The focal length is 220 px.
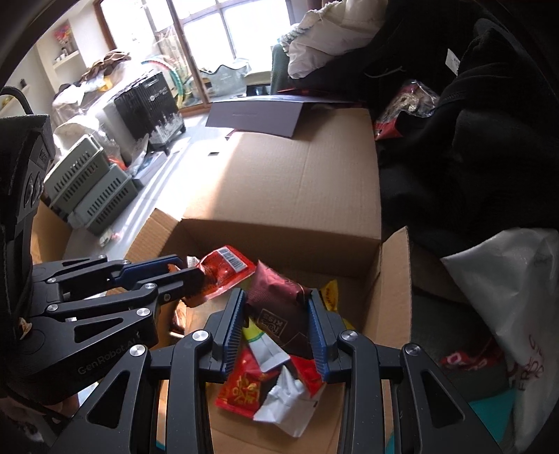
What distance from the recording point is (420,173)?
185 mm

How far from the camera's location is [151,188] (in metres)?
1.199

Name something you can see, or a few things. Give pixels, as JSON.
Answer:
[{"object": "big windows", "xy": [223, 31]}]

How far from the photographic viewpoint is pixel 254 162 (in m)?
0.264

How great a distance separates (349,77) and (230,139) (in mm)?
264

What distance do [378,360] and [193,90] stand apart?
2.744 meters

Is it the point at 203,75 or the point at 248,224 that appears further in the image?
the point at 203,75

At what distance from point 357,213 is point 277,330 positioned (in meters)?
0.142

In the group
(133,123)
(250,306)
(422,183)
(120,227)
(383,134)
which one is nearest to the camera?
(250,306)

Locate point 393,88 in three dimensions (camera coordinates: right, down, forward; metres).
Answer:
(0.193, -0.245, 0.247)

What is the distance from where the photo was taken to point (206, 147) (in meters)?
1.339

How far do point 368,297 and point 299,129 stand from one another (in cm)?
24.2

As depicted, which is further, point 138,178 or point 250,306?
point 138,178

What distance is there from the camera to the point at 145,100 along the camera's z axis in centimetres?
108.0

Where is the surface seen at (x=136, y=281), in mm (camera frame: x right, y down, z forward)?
(-99, 30, 129)

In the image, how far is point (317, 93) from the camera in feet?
1.332

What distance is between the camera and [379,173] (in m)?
0.222

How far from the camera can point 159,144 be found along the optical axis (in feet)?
4.440
